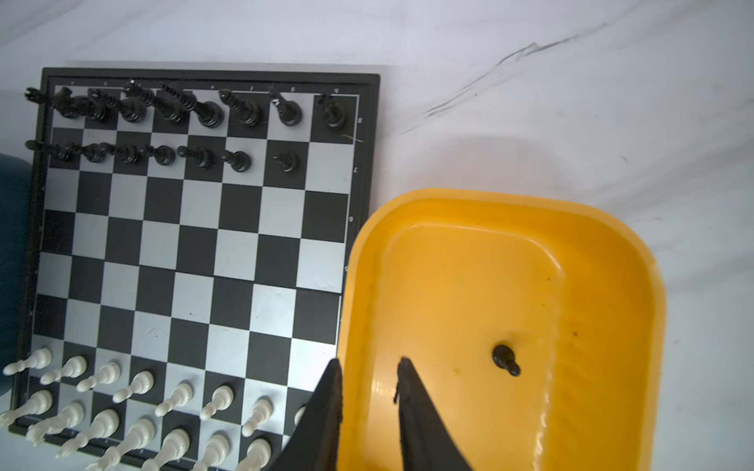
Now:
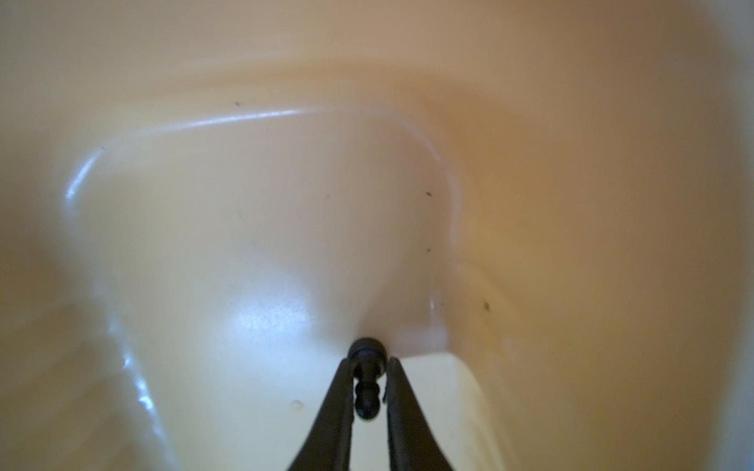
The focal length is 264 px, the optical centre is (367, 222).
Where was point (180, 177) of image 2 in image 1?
[442, 244]
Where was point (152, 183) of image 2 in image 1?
[429, 243]
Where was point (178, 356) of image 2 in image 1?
[404, 325]
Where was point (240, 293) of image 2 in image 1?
[448, 301]
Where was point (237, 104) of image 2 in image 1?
[476, 223]
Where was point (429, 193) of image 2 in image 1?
[549, 279]
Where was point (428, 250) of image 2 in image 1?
[544, 304]
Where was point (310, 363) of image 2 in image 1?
[470, 349]
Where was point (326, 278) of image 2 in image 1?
[492, 305]
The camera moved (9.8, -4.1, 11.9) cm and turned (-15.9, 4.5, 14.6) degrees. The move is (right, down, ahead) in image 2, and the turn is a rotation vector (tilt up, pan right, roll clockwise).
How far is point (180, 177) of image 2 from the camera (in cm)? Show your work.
Match in image 1: (442, 244)
Lens distortion: small
Corrected for the turn = (442, 244) rotated by (15.9, -4.5, -14.6) degrees = (415, 154)
Disparity in x = 415 - 180 = 235 px
Pixels from centre = 415 - 367 = 48 px
Depth = (focal length * move right - pixels from centre * move ahead) / disparity = (264 * 9.8 - 48 * 11.9) / 235 = (2587.2 - 571.2) / 235 = 2016 / 235 = 8.6 cm
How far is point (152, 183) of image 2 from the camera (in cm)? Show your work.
Match in image 1: (429, 243)
Lens distortion: small
Corrected for the turn = (429, 243) rotated by (15.9, -4.5, -14.6) degrees = (403, 156)
Disparity in x = 403 - 152 = 251 px
Pixels from centre = 403 - 367 = 36 px
Depth = (focal length * move right - pixels from centre * move ahead) / disparity = (264 * 9.8 - 36 * 11.9) / 251 = (2587.2 - 428.4) / 251 = 2158.8 / 251 = 8.6 cm
